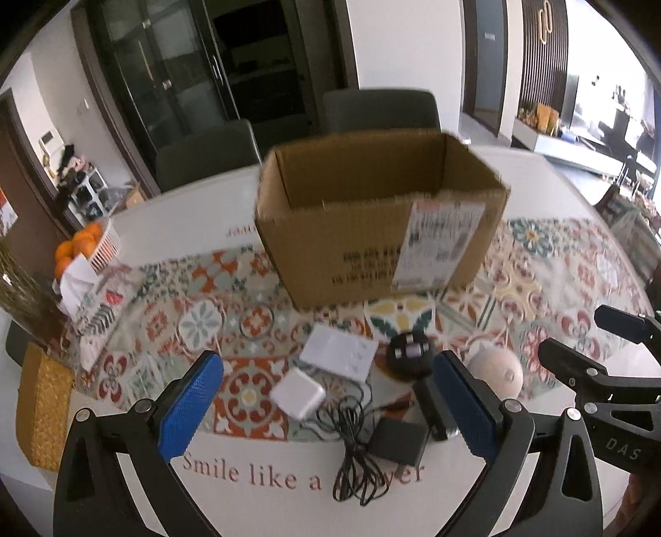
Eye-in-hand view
Of the two, the flat white panel at (338, 351) and the open-topped cardboard box at (363, 222), the one nearest the camera is the open-topped cardboard box.
The white charger cube at (297, 393) lies at roughly 23 cm from the camera.
The spot at pixel (197, 251) sits 43 cm from the camera.
From the look of it, the spot at pixel (521, 232) is 35 cm from the camera.
The nearer to the camera, of the spot at pixel (377, 72) and the spot at pixel (238, 215), is the spot at pixel (238, 215).
The distance between the lens and the spot at pixel (143, 178) is 138 cm.
Going straight from the open-topped cardboard box at (363, 222) to the flat white panel at (338, 351) covers 14 cm.
